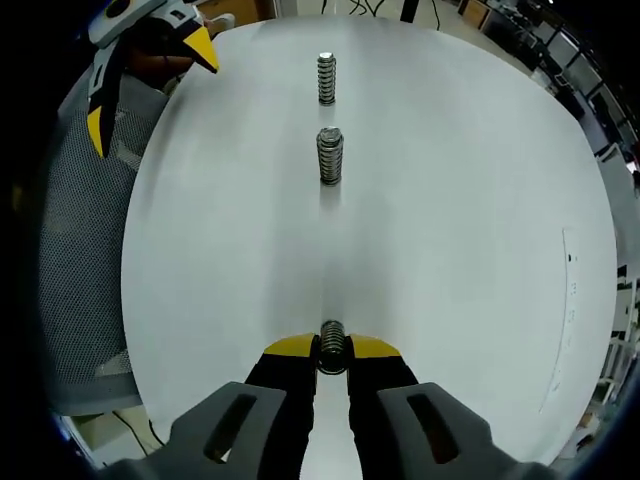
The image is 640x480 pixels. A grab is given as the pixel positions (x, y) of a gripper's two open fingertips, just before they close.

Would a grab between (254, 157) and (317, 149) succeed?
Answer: No

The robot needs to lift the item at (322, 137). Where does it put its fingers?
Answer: [[286, 159], [374, 166]]

